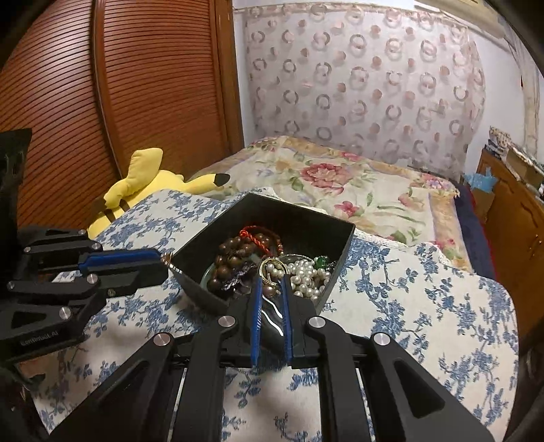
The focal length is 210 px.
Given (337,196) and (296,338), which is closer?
(296,338)

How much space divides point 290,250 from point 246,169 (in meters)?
0.840

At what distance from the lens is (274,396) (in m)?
0.127

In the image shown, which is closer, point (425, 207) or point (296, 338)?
point (296, 338)

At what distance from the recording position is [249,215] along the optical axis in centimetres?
25.1

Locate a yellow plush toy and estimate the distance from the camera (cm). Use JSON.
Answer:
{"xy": [143, 184], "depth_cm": 55.8}

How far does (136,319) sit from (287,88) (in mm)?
2117

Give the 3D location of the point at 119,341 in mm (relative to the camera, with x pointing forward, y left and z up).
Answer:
(158, 164, -121)

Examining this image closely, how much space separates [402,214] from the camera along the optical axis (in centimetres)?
73.8

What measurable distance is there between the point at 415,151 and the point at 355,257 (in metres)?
1.893

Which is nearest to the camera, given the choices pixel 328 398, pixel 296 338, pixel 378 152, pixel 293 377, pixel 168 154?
pixel 328 398

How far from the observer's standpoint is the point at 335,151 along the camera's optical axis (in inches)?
48.71

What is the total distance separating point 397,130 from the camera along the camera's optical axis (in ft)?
4.801

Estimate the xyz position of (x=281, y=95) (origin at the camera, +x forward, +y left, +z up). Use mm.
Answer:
(1759, -99, 1319)

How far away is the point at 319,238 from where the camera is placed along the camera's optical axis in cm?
21.7

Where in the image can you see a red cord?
[253,235]

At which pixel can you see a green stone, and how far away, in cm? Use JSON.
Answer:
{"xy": [320, 262], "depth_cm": 20.3}

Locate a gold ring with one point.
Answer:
(269, 267)

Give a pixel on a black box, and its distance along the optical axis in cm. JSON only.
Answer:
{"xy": [301, 211], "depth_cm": 21.6}

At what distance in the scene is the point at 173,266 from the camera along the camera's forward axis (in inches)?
6.52

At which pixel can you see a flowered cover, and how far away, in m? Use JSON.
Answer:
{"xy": [357, 180], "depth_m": 0.961}

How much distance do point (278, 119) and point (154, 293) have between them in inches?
83.54

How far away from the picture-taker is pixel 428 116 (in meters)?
1.219
